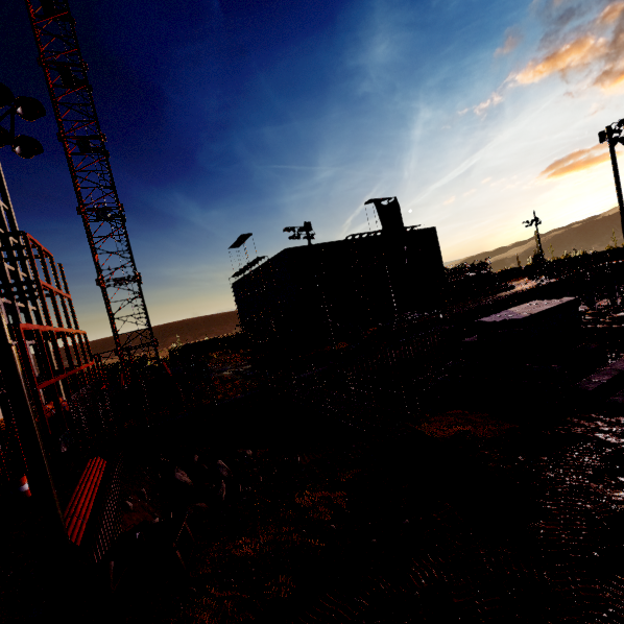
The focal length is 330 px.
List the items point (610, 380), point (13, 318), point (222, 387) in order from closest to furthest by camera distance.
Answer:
point (610, 380)
point (222, 387)
point (13, 318)

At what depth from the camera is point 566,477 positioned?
7.58m

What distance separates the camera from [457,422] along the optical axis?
1118cm

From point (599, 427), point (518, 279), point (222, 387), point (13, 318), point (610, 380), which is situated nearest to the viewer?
point (599, 427)

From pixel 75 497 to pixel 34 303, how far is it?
3907 cm

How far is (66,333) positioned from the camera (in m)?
34.4

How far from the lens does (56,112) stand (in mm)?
22868

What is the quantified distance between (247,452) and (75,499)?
1054 centimetres

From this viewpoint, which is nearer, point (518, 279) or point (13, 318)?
point (13, 318)

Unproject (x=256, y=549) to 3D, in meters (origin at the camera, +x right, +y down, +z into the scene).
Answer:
(-1.27, 5.45, 7.52)

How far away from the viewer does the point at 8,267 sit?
34525 mm

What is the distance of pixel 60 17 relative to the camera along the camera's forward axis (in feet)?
83.3

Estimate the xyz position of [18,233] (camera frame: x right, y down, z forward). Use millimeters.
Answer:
(-23720, -6338, 27174)

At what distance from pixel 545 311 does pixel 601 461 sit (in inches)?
234

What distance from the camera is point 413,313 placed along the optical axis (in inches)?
1319

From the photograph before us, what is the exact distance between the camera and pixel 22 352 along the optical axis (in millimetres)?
20454

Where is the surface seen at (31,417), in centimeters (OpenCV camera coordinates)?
(-621, 235, 735)

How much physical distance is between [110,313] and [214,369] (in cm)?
1663

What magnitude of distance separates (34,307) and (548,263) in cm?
7223

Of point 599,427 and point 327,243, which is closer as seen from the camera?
point 599,427

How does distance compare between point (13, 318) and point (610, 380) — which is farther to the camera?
point (13, 318)

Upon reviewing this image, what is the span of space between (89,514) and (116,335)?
17694mm

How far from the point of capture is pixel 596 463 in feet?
25.8
